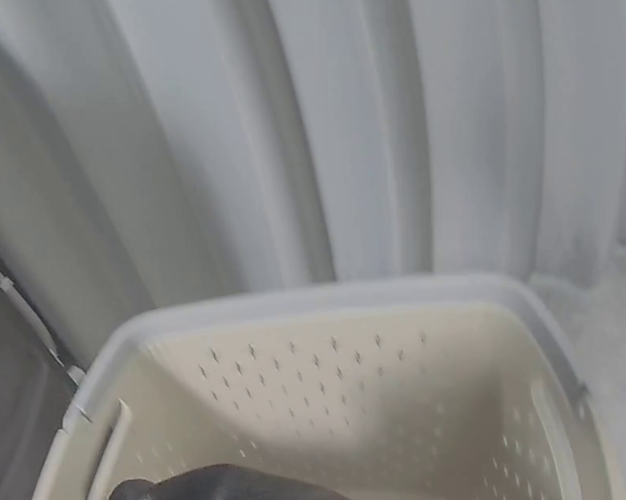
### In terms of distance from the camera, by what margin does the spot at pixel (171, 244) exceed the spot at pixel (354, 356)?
26.1 cm

